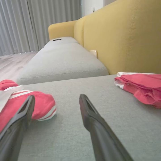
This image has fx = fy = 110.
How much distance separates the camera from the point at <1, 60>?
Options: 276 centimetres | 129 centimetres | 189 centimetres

276 centimetres

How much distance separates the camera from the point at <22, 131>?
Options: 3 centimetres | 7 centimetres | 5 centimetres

7 centimetres

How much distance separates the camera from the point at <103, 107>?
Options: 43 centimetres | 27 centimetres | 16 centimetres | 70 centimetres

27 centimetres

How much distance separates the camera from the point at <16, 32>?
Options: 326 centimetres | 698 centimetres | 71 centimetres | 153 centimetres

326 centimetres

